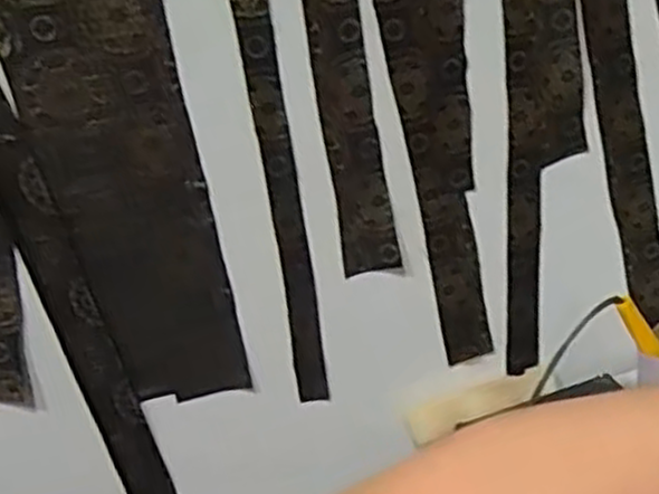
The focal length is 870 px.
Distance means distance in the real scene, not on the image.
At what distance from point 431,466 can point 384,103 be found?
40.0cm

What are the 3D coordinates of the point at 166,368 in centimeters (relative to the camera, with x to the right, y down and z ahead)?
(-13.2, 9.9, 72.8)

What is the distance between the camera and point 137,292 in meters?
0.698

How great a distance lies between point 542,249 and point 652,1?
234 millimetres

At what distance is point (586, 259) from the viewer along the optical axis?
0.788 metres

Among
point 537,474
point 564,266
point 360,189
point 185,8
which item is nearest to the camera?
point 537,474

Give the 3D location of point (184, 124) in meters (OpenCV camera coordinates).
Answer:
(-0.107, -0.091, 0.658)

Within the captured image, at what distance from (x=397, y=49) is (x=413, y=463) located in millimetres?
405

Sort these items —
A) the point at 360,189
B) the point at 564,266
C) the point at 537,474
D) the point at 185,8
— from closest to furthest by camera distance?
the point at 537,474 < the point at 185,8 < the point at 360,189 < the point at 564,266

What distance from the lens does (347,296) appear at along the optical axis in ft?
2.514

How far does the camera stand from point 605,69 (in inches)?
27.97

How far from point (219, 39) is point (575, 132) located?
1.008 ft

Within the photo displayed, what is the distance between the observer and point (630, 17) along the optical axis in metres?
0.697

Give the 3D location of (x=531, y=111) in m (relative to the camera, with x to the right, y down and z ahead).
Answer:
(0.169, -0.114, 0.712)

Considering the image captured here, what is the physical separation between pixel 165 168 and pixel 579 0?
0.351m

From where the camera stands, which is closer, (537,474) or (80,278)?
(537,474)

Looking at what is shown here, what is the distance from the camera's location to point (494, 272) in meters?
0.770

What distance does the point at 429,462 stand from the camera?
342 millimetres

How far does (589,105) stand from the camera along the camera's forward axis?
718 mm

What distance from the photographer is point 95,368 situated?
0.717 meters

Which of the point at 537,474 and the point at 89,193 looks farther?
the point at 89,193

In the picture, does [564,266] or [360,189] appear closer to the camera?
[360,189]

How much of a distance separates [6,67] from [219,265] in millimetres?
215
